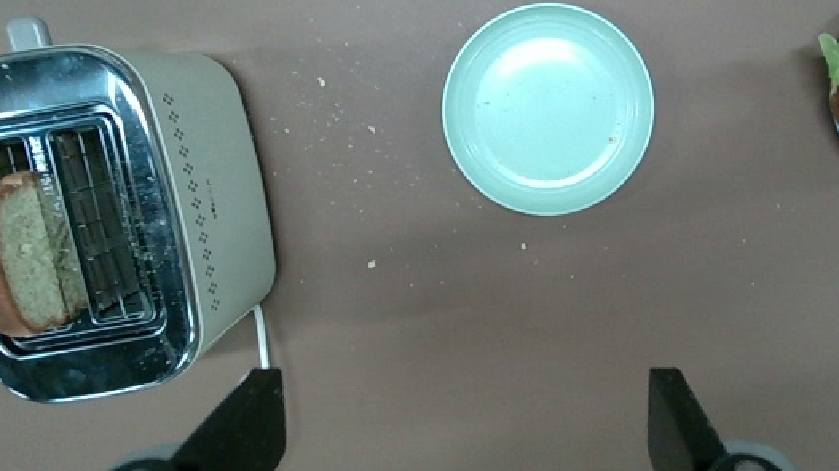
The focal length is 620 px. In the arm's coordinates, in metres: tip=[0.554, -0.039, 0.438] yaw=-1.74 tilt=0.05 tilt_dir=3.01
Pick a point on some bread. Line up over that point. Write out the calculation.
Bread: at (40, 292)
Going straight down, the gripper lands at: (496, 151)
Offset right in the image ≈ -0.297 m
Offset up in the image ≈ -0.060 m
Image right, in the arm's axes = (cos(yaw), sin(yaw)) = (cos(-1.74), sin(-1.74)) = (-0.168, -0.986)
Image up, in the arm's axes = (-sin(yaw), cos(yaw)) = (0.986, -0.168)
Move = offset right × image right + offset up × image up = -0.297 × (-0.168, -0.986) + (-0.060) × (0.986, -0.168) = (-0.009, 0.303) m
Target = tip + move = (0.554, -0.039) + (-0.009, 0.303) = (0.545, 0.264) m
Length of the move = √((-0.009)² + 0.303²) = 0.303 m
Lined up already (within 0.02 m)? 0.303 ≥ 0.02, so no
